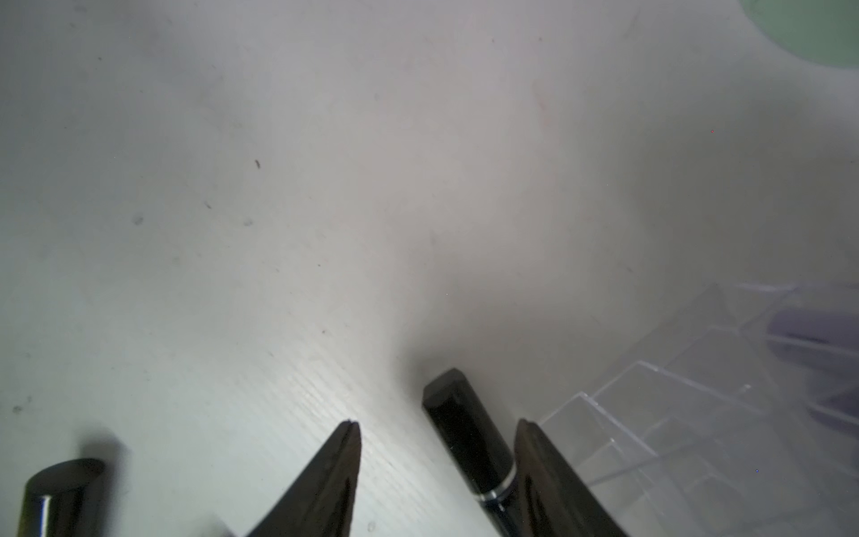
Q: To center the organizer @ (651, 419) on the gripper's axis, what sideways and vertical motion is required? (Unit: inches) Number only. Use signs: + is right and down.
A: (3.5, 0.8)
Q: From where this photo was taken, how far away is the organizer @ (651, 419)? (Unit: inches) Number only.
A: 4.9
